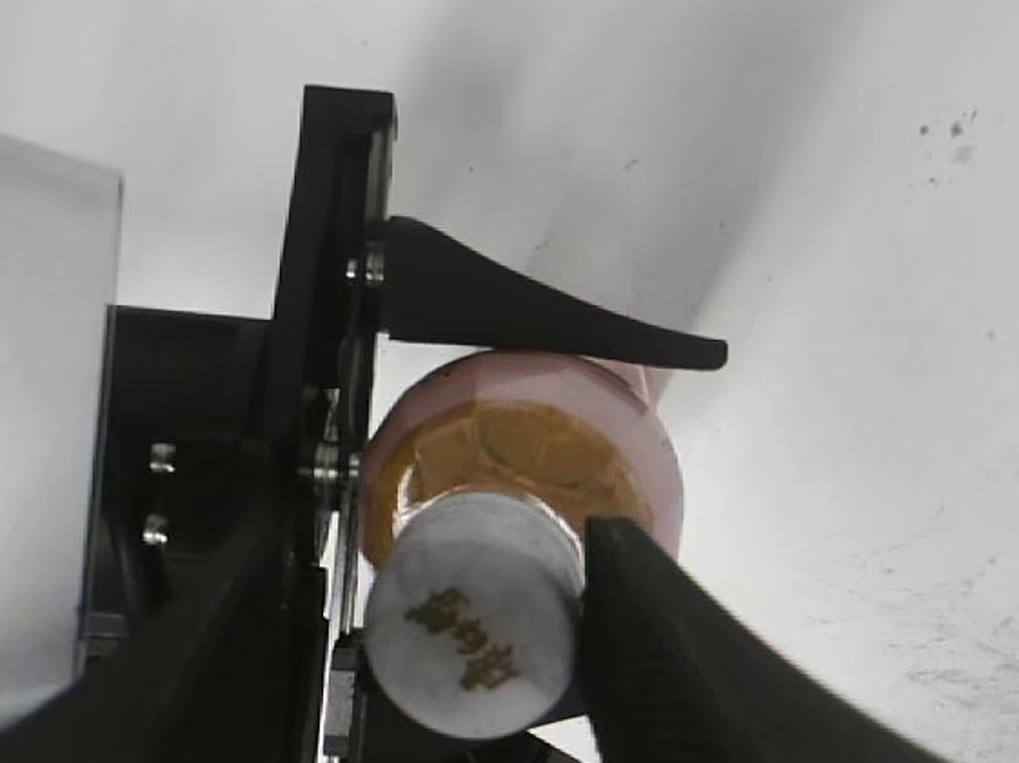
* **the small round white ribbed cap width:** 28 mm
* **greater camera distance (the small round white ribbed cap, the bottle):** the bottle
